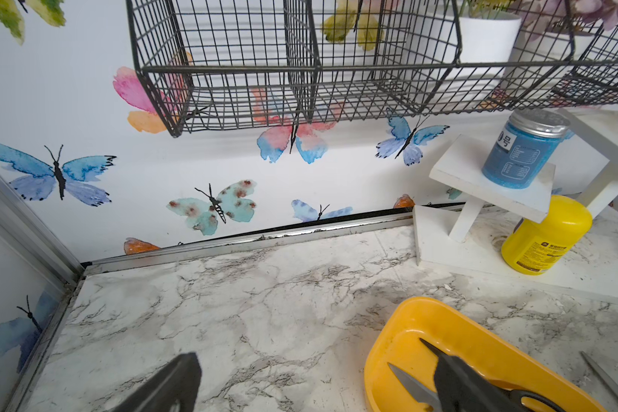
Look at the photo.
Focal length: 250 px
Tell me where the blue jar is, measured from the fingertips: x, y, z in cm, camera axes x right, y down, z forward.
(26.6, -15.4, 21.6)
